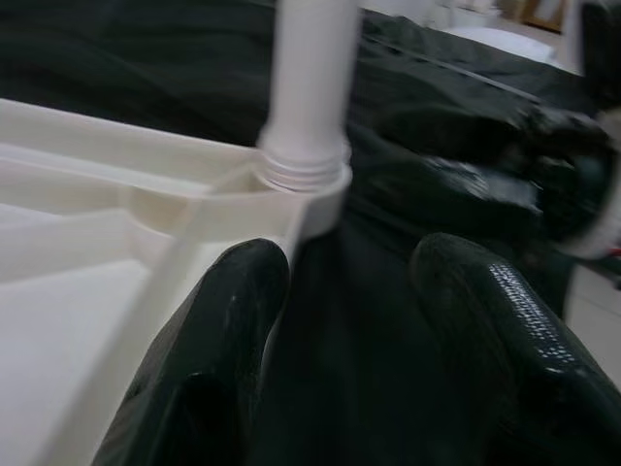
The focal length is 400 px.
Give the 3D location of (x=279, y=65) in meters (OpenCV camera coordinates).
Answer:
(-0.017, -0.084, 0.198)

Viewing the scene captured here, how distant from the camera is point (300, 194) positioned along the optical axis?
224 mm

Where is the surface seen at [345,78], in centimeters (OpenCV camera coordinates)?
(1.7, -8.0, 20.4)

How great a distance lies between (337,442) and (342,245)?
118 millimetres

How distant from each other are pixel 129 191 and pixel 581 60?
0.24 meters

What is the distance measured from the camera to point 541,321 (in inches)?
2.40

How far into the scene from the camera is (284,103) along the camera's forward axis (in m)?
0.21

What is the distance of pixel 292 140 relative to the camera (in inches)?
8.42

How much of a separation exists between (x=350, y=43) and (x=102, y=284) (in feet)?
0.56

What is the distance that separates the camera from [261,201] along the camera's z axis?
223 millimetres

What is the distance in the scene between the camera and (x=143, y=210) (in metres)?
0.23

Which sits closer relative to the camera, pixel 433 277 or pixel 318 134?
pixel 433 277

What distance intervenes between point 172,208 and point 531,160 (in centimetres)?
19.0

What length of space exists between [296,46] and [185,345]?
167 mm

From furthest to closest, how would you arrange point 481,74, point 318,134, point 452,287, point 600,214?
point 481,74, point 318,134, point 600,214, point 452,287

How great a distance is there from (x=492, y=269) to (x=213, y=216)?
17.3 centimetres

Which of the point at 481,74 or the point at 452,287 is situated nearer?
the point at 452,287

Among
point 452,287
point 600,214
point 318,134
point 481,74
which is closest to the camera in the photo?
point 452,287

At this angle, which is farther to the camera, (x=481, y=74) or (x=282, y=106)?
(x=481, y=74)

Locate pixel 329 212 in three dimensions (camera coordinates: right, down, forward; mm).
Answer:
(10, -12, 241)

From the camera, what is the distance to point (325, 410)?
17.4 cm

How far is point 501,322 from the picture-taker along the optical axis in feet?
0.20

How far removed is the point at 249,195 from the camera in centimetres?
22.3
